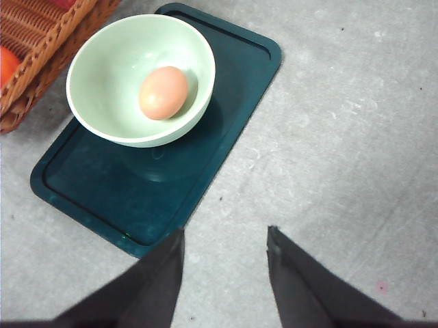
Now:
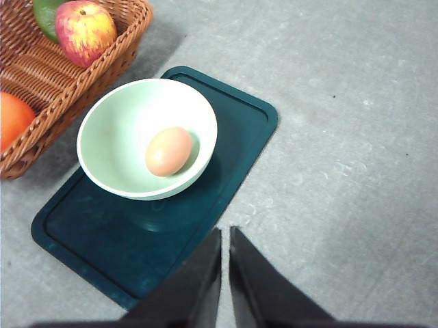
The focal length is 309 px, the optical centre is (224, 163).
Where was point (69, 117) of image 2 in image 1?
[58, 65]
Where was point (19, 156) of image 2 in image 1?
[7, 106]
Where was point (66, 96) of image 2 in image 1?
[50, 39]
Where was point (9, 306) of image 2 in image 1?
[16, 258]
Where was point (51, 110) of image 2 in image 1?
[36, 55]
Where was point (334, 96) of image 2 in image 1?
[342, 29]
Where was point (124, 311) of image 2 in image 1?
[131, 257]
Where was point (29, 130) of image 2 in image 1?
[15, 78]
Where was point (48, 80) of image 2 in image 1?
[31, 26]
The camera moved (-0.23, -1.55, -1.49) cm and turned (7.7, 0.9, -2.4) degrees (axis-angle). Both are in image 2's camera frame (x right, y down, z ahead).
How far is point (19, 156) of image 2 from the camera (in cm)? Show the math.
Same point in image 1: (7, 106)
Lens distortion: small
Corrected for the turn = (7, 106) rotated by (-7.7, -0.9, 2.4) degrees = (5, 139)
Disparity in y = 139 − 156 = -17 px
Pixels from centre = 139 − 163 = -24 px
Depth = (focal length × move down − pixels from centre × move ahead) ÷ disparity = (309 × (-1.55) − (-24) × (-1.49)) ÷ (-17) = (-478.95 − 35.76) ÷ (-17) = -514.71 ÷ (-17) = 30.3 cm
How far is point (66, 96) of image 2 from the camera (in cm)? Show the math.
Same point in image 1: (50, 39)
Lens distortion: small
Corrected for the turn = (50, 39) rotated by (-7.7, -0.9, 2.4) degrees = (56, 77)
Disparity in y = 77 − 96 = -19 px
Pixels from centre = 77 − 163 = -86 px
Depth = (focal length × move down − pixels from centre × move ahead) ÷ disparity = (309 × (-1.55) − (-86) × (-1.49)) ÷ (-19) = (-478.95 − 128.14) ÷ (-19) = -607.09 ÷ (-19) = 32.0 cm
